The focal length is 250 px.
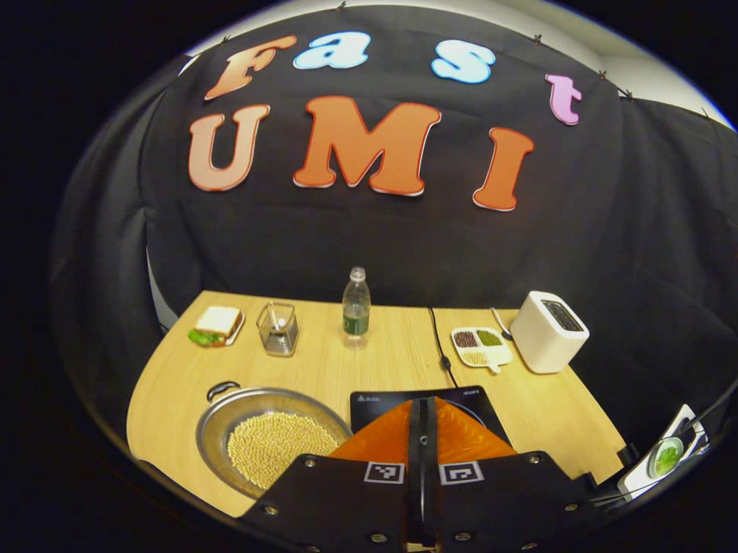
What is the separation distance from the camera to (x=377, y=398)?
0.379 metres

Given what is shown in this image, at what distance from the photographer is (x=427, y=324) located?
662mm

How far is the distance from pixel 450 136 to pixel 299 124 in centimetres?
34.6

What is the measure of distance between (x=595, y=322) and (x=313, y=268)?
1082 millimetres

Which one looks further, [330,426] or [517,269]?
[517,269]

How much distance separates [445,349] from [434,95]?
2.235 feet

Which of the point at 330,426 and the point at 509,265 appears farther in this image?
the point at 509,265

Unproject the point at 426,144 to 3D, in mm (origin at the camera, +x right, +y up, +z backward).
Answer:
(111, 331, -459)

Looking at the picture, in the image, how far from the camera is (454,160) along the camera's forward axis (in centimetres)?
47.4

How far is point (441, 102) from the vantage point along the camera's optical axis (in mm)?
385

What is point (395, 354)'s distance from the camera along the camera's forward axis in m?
0.547

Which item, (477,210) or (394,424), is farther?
(477,210)

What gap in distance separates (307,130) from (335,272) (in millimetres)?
450

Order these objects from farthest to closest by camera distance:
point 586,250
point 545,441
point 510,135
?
1. point 586,250
2. point 510,135
3. point 545,441

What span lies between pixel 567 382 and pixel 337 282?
73.2 centimetres

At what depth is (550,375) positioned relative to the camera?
0.443 meters

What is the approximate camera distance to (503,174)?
0.470m

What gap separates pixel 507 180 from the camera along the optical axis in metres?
0.476

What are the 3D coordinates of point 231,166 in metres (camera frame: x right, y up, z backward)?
(-0.381, 0.322, -0.514)

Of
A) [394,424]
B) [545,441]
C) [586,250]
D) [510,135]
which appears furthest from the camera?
[586,250]

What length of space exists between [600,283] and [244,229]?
119.5 centimetres

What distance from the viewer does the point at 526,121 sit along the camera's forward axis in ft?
1.211

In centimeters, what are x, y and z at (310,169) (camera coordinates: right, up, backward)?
(-14.8, 28.5, -52.4)
